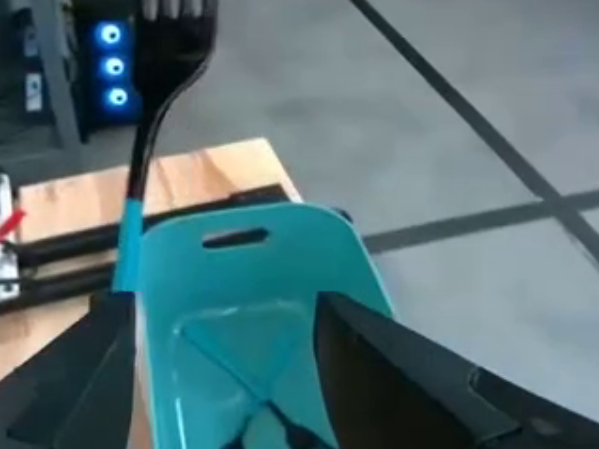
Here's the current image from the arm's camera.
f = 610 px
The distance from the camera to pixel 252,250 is 55.3 centimeters.
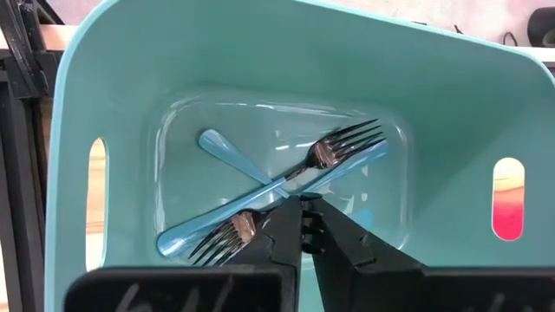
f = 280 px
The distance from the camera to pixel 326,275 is 7.8 centimeters.
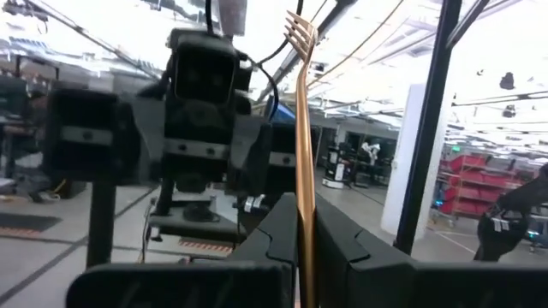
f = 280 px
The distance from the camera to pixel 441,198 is 513.2 centimeters.
